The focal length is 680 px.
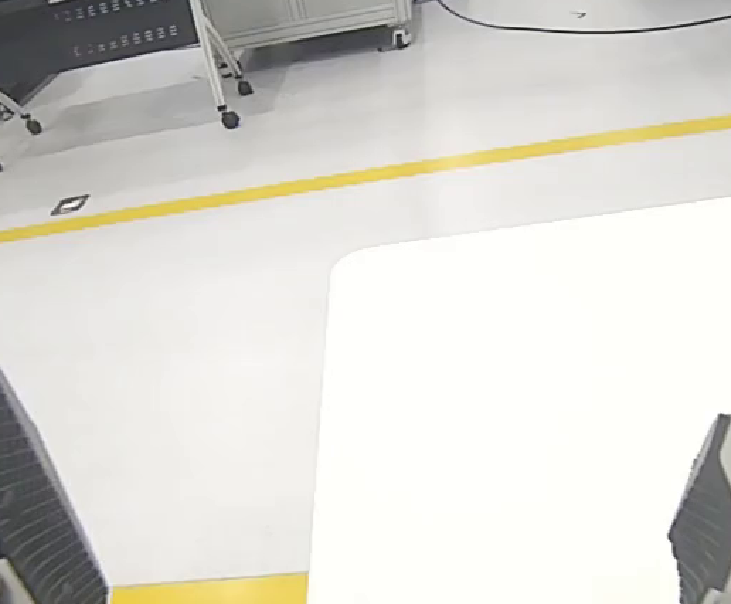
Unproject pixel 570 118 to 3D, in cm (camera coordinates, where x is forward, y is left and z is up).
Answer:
(237.1, -69.8, 62.1)

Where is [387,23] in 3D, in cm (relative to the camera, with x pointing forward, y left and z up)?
(328.7, -10.4, 127.5)

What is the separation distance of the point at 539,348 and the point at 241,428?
1181 millimetres

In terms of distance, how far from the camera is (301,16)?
3.27 metres

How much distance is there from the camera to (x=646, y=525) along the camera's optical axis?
11.99 inches

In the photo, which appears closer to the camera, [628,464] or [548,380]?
[628,464]

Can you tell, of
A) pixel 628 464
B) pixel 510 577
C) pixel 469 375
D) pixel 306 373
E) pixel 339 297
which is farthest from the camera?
pixel 306 373

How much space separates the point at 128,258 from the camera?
2189 millimetres

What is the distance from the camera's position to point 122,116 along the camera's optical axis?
321.9 cm

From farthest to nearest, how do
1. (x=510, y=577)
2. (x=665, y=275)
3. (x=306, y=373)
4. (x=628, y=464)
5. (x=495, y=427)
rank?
(x=306, y=373) → (x=665, y=275) → (x=495, y=427) → (x=628, y=464) → (x=510, y=577)

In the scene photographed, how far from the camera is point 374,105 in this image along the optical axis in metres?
2.79

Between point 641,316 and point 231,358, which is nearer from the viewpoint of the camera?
point 641,316

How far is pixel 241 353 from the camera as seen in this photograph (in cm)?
170.7

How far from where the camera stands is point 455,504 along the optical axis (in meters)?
0.33

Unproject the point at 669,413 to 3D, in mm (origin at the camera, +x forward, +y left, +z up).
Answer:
(353, -163, -59)

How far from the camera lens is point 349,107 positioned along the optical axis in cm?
282.1

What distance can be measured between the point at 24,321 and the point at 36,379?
319mm

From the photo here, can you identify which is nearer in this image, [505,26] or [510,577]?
[510,577]

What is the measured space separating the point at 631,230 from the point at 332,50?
3.15 metres

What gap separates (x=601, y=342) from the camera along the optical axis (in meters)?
0.40

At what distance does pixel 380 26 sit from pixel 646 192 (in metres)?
2.07

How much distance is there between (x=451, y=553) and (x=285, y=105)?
111.87 inches

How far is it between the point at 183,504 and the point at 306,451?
0.27m
